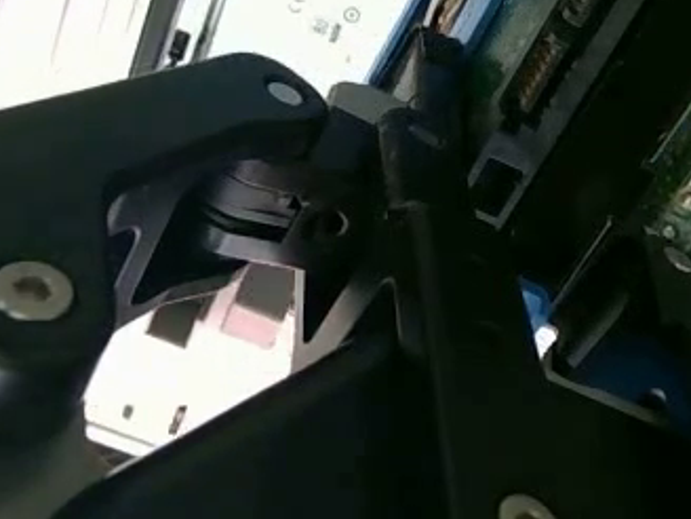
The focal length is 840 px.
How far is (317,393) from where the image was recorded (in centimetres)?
7.8

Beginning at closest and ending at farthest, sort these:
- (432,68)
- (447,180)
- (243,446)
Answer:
1. (243,446)
2. (447,180)
3. (432,68)

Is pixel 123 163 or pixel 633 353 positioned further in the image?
pixel 633 353

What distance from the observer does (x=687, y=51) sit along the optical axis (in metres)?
0.111

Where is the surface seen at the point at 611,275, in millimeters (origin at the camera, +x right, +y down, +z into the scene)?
(40, 3, 124)

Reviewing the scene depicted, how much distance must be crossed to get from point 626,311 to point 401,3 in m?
0.243

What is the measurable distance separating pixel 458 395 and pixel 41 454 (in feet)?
0.112

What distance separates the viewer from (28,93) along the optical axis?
572 mm

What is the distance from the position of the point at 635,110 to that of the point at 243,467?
0.256 feet

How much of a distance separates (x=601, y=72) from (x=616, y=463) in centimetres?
5.7

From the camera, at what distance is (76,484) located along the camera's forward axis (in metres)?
0.071

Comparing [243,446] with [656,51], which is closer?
[243,446]

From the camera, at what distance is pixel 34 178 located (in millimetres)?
81

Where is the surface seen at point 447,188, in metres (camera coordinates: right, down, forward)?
(0.013, -0.009, 0.106)

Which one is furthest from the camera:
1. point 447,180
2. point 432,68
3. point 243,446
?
point 432,68

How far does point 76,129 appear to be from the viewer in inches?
3.49

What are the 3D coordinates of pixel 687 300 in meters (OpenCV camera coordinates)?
(0.048, 0.006, 0.113)

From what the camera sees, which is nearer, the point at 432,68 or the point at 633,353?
the point at 633,353

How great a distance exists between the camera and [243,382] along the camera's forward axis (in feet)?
2.279

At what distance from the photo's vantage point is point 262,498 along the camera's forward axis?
0.068 meters

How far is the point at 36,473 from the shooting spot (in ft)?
0.231

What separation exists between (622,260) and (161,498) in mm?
83
